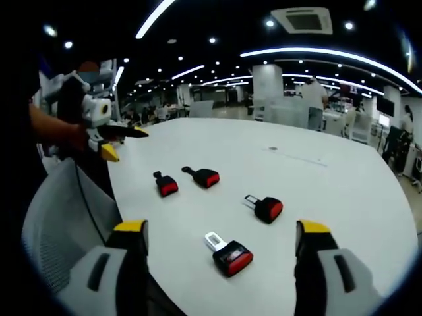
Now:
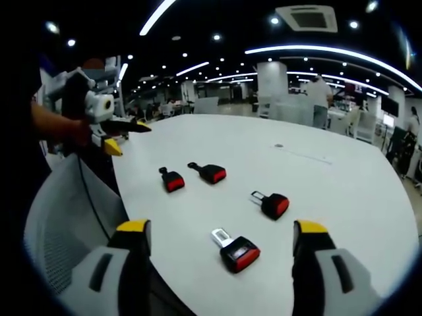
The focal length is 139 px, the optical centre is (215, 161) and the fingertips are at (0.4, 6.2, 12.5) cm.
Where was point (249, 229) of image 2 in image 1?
[242, 233]
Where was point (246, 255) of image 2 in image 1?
[238, 259]
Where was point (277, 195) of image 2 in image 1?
[271, 198]
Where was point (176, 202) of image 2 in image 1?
[170, 206]
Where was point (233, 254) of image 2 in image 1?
[225, 259]
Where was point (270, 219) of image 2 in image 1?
[263, 223]
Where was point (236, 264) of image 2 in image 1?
[228, 268]
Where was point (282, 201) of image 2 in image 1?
[275, 205]
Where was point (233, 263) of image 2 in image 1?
[225, 267]
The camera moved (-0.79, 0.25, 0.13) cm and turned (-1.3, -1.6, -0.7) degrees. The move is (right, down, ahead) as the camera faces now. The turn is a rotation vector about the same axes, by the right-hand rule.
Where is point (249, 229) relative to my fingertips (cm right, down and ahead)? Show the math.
Match in image 1: (242, 233)
Lens distortion: too large to triangulate
Depth ≈ 23.4 cm
Right of the camera ≈ 6.3 cm
Down from the camera ≈ 12.9 cm
Offset = (right, down, depth) − fingertips = (6.3, 12.9, 23.4) − (0.4, 6.2, 12.5) = (5.9, 6.7, 10.9) cm
Between the fingers? no
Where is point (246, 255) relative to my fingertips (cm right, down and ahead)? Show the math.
Match in image 1: (238, 259)
Lens distortion: too large to triangulate
Depth ≈ 16.3 cm
Right of the camera ≈ 4.4 cm
Down from the camera ≈ 13.7 cm
Offset = (right, down, depth) − fingertips = (4.4, 13.7, 16.3) − (0.4, 6.2, 12.5) = (4.0, 7.5, 3.8) cm
Between the fingers? no
